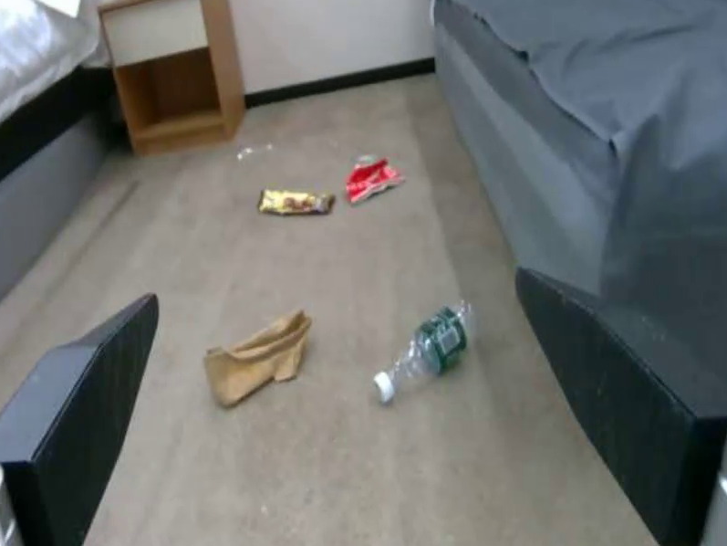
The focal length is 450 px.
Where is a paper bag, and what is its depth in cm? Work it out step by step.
Pixel: (259, 358)
Edge pixels: (209, 384), (307, 339)
Apparent size = sqrt((307 - 209)^2 + (384 - 339)^2) = 108 px
Physical size ≈ 17.2 cm
Depth = focal length * physical size / apparent size = 450 * 17.2 / 108 = 71.7 cm
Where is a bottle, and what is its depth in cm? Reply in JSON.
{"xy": [429, 350], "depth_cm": 66.9}
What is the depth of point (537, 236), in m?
0.657
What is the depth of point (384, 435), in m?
0.633
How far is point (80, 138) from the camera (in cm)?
160.0
